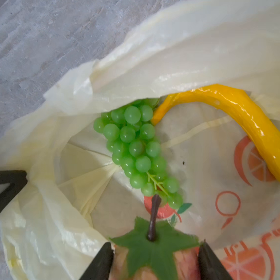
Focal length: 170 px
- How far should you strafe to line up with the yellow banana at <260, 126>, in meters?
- Around 0.12 m to the right.
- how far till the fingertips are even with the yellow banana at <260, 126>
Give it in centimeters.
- 12 cm forward.
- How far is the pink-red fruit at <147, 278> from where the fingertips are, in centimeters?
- Looks like 3 cm.
